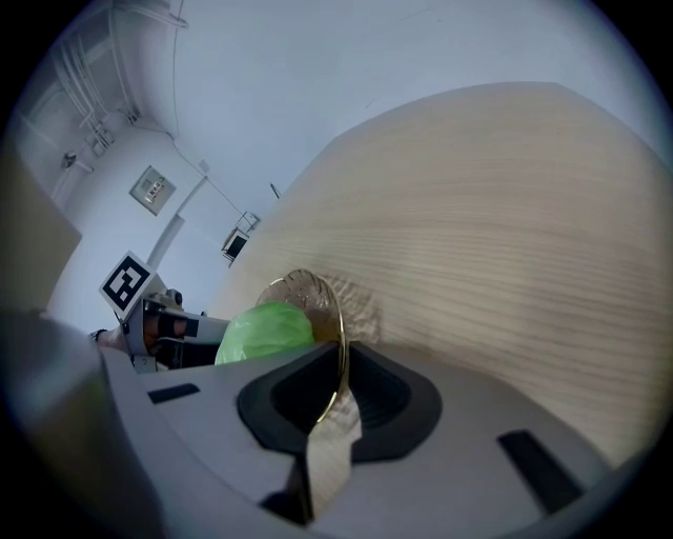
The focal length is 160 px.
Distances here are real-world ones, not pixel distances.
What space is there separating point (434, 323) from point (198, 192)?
2669 mm

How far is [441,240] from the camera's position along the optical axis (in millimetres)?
124

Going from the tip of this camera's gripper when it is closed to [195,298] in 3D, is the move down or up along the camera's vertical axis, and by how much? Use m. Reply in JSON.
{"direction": "down", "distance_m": 0.386}

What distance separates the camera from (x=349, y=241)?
0.646 feet

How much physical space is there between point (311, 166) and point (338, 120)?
34.9 centimetres

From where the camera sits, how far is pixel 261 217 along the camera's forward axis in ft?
6.900

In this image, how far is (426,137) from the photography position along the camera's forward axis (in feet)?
0.722

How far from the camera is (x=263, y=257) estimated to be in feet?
1.159

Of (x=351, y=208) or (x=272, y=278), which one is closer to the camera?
(x=351, y=208)

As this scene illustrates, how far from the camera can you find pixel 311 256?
0.753 feet

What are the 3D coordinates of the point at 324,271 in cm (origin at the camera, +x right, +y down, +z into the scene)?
(-1.8, 0.4, 19.6)

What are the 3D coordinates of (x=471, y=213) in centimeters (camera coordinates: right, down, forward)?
(12.0, -5.0, 11.6)

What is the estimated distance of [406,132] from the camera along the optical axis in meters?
0.275

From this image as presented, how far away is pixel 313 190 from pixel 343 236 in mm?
251

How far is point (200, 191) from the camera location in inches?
63.21

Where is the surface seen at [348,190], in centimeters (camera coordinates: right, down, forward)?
(1.7, -14.2, 27.2)

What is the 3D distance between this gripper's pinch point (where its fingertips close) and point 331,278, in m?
0.085

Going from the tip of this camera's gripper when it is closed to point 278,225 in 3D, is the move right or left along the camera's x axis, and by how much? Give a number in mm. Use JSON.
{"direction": "left", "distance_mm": 158}

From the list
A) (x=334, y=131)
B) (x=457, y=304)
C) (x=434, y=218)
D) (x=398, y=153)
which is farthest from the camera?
(x=334, y=131)

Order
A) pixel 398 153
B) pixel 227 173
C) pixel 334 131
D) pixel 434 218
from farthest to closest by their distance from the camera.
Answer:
pixel 227 173 > pixel 334 131 > pixel 398 153 > pixel 434 218

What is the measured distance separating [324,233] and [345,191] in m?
0.101

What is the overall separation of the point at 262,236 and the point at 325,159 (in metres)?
0.360

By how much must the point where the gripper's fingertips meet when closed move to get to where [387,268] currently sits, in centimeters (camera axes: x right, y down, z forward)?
(5.2, -5.2, 3.8)

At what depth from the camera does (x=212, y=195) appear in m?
1.735

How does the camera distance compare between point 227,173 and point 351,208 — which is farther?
point 227,173

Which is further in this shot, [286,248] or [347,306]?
[286,248]

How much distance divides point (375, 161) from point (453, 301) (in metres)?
0.293
